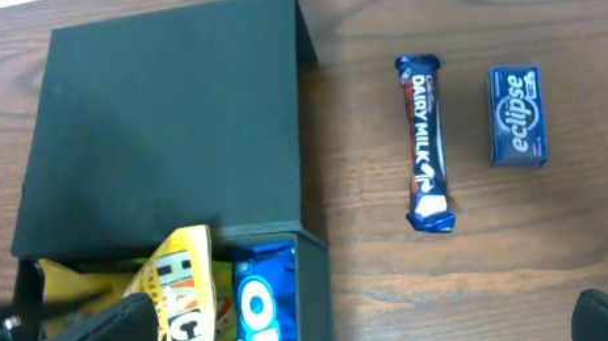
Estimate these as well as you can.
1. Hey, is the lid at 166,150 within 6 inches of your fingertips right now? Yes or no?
No
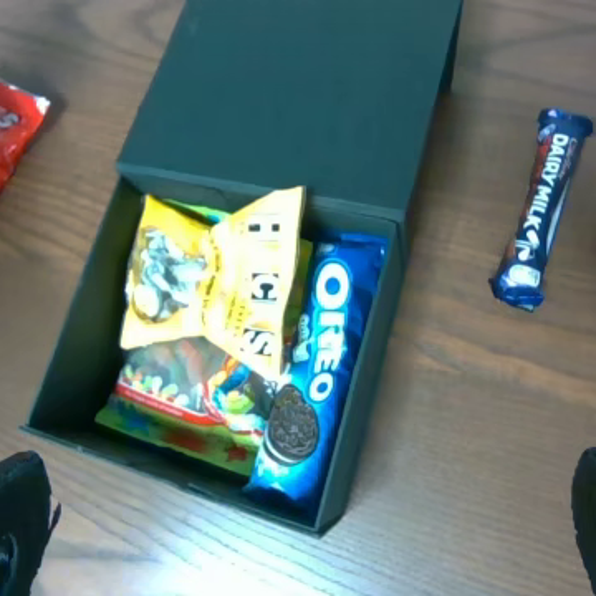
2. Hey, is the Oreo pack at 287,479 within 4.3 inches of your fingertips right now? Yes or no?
No
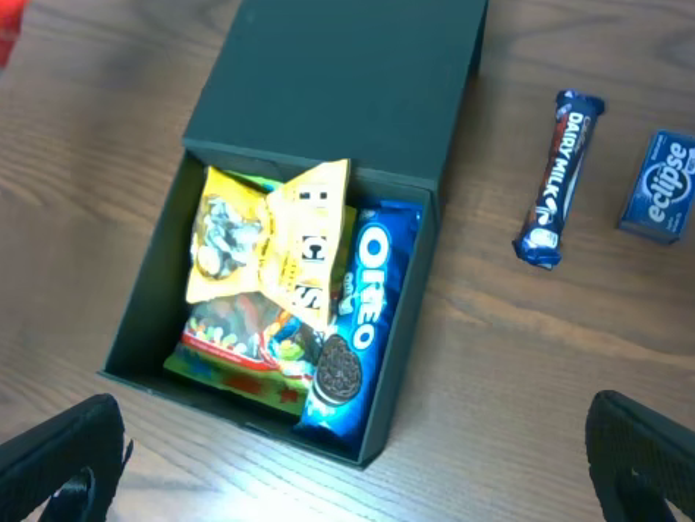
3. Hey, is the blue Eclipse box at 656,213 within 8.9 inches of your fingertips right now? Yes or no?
No
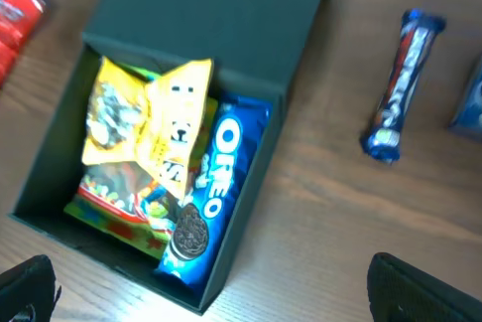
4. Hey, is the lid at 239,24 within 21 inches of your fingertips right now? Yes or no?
Yes
